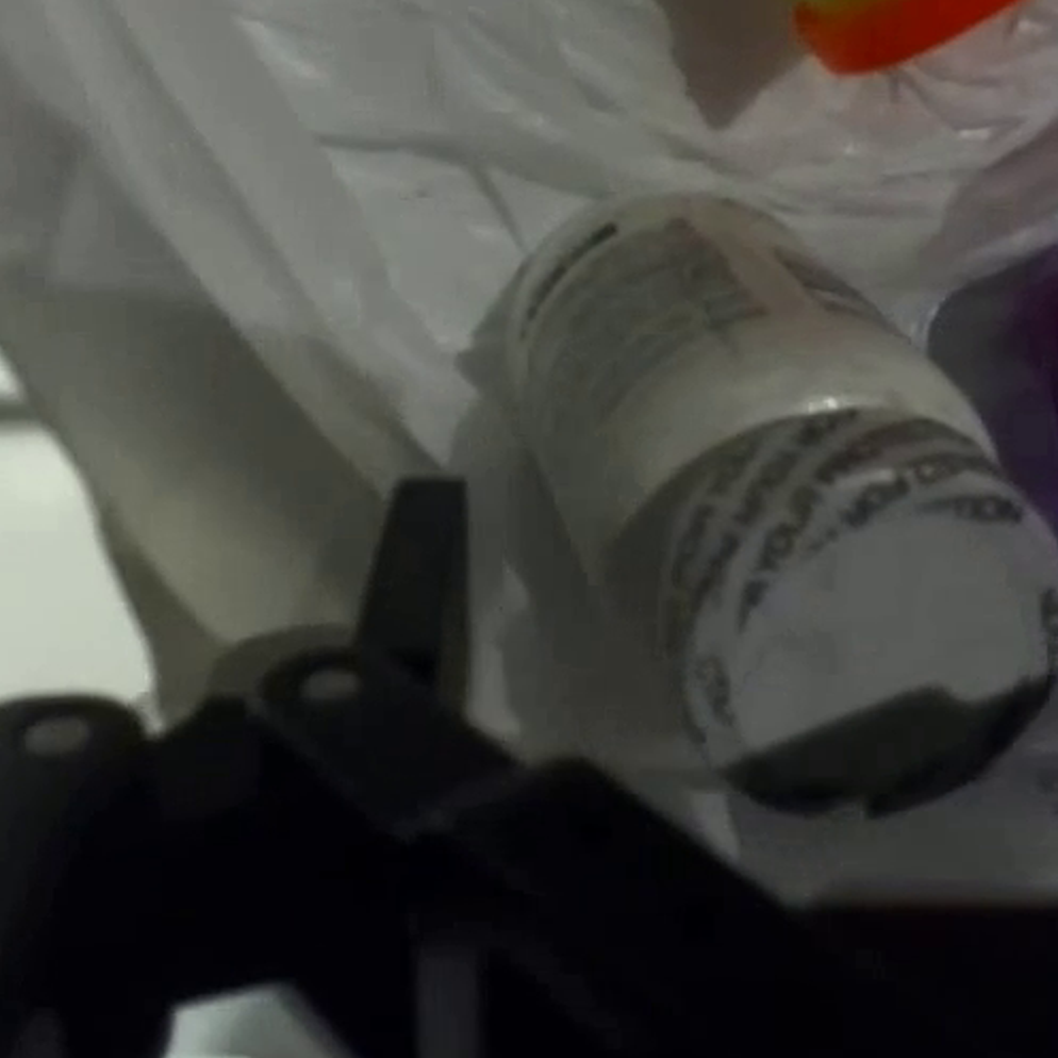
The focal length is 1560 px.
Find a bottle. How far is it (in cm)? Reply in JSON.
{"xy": [820, 554], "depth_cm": 14.4}
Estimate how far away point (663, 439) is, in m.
0.155
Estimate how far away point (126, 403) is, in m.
0.212
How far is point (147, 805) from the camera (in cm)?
10.6
